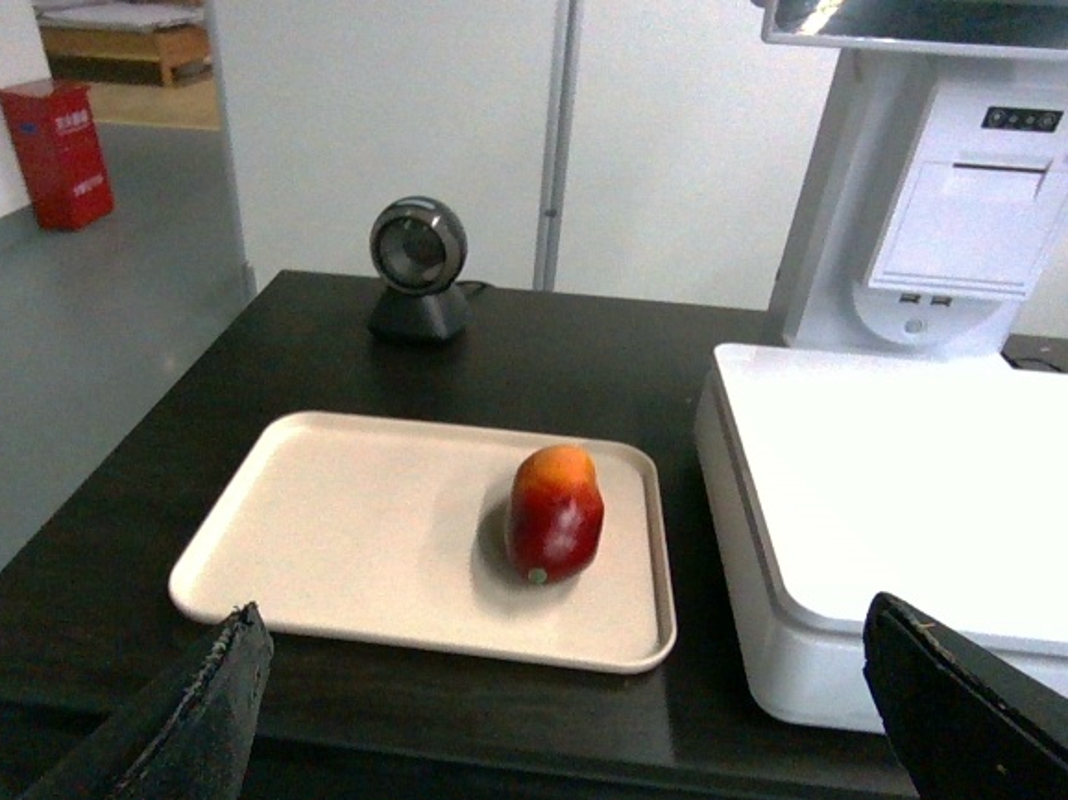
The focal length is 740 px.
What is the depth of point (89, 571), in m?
0.460
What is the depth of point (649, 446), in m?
0.603
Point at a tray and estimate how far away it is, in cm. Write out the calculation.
Position in the image: (355, 525)
Edges: (214, 508), (665, 564)
Span in the image = √((665 − 214)² + (564 − 508)²) = 454 px
Physical span ≈ 30.2 cm
Depth = focal length × physical span ÷ span in the image = 740 × 30.2 ÷ 454 = 49.2 cm
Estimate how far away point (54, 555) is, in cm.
46.9
